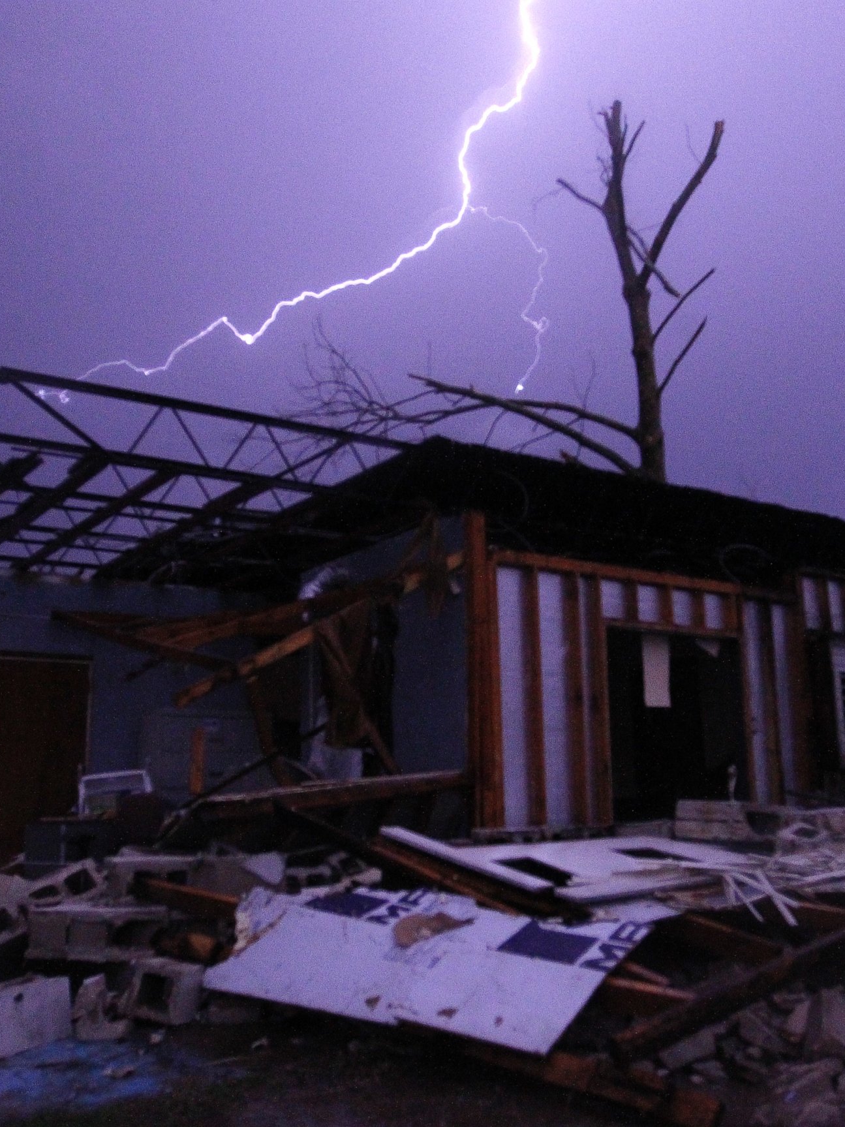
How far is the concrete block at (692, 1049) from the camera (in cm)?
510.5
